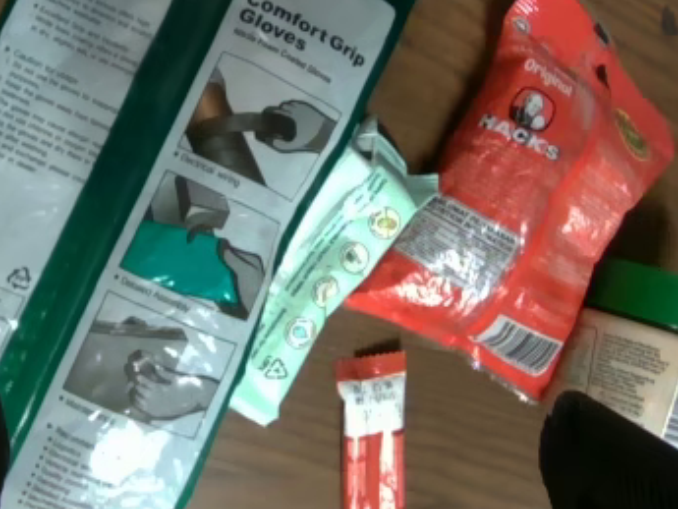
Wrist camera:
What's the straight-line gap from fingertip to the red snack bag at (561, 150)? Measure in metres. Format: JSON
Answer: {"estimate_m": 0.213}
